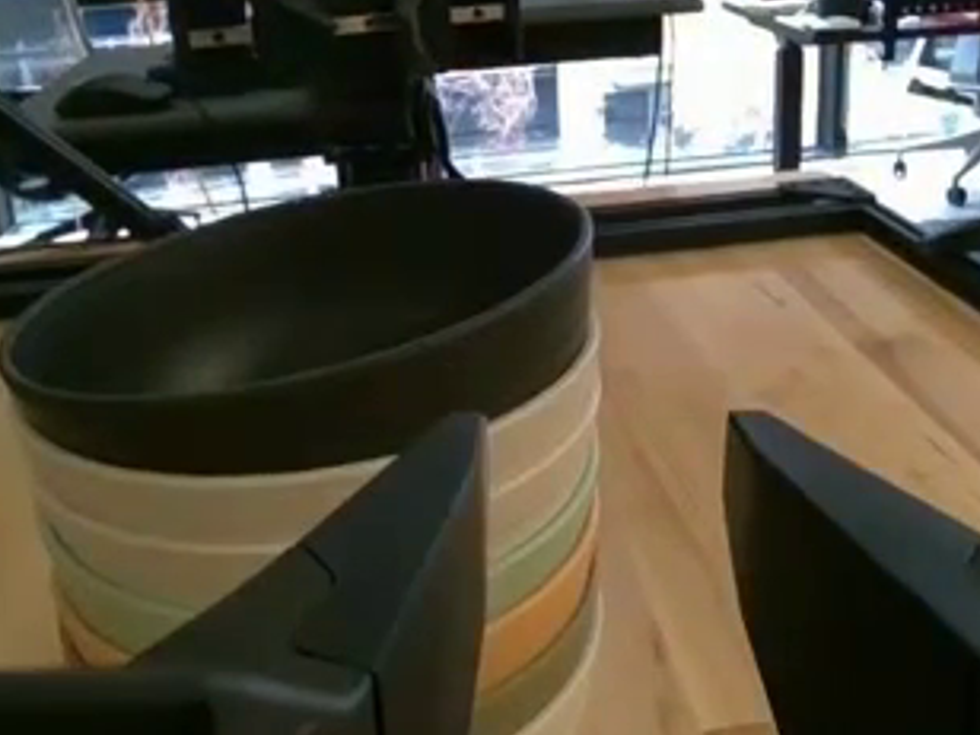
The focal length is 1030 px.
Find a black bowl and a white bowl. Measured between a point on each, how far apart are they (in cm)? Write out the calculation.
Black bowl: pixel (278, 342), depth ≈ 32.7 cm
White bowl: pixel (186, 510), depth ≈ 21.4 cm
Gap across the image ≈ 2.9 cm
Depth gap = 32.7 - 21.4 = 11.3 cm
Straight-line distance = √(gap across the image² + depth gap²) = √(2.9² + 11.3²) = 11.7 cm
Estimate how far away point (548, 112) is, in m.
3.433
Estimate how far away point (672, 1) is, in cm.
118.9
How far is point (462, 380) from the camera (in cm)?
21.6
